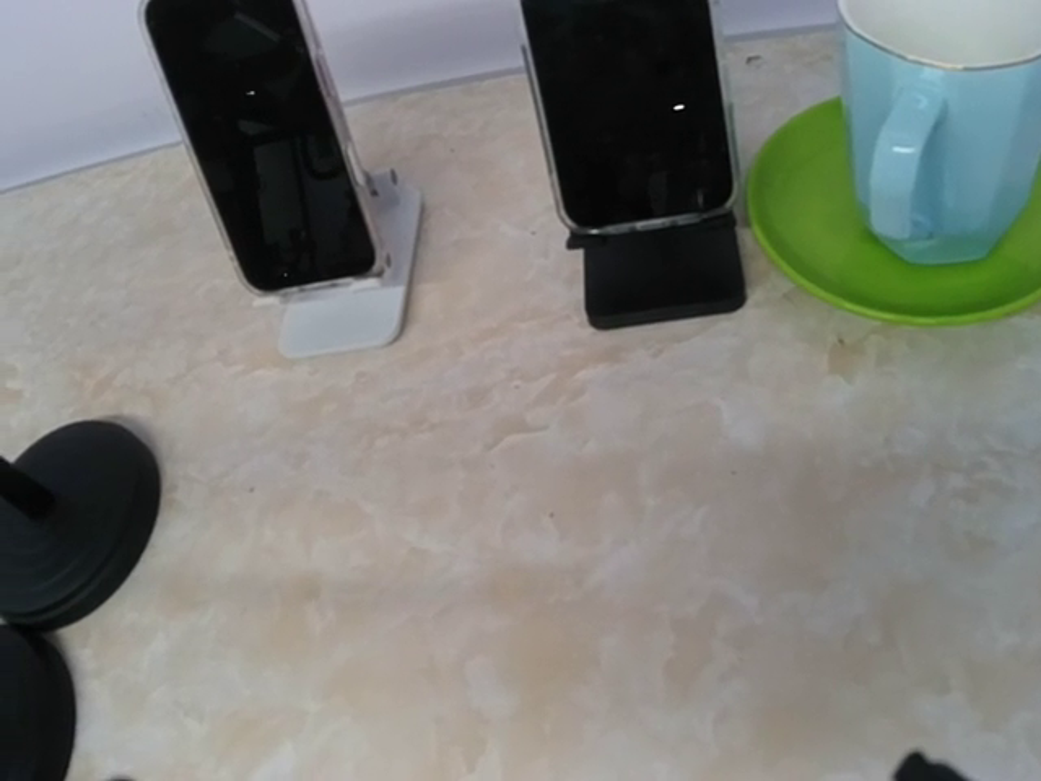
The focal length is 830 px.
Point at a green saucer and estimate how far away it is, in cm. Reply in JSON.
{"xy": [804, 210], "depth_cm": 36.1}
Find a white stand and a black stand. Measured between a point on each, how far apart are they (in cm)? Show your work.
White stand: at (360, 316), depth ≈ 40.3 cm
Black stand: at (662, 275), depth ≈ 36.3 cm
Gap in the image plane ≈ 14.2 cm
Depth gap = 40.3 - 36.3 = 4.0 cm
Total distance = √(gap in the image plane² + depth gap²) = √(14.2² + 4.0²) = 14.8 cm
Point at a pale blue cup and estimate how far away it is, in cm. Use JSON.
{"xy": [940, 80], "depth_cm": 23.9}
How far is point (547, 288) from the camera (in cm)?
38.7
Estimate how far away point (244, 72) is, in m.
0.327
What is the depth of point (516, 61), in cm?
52.4
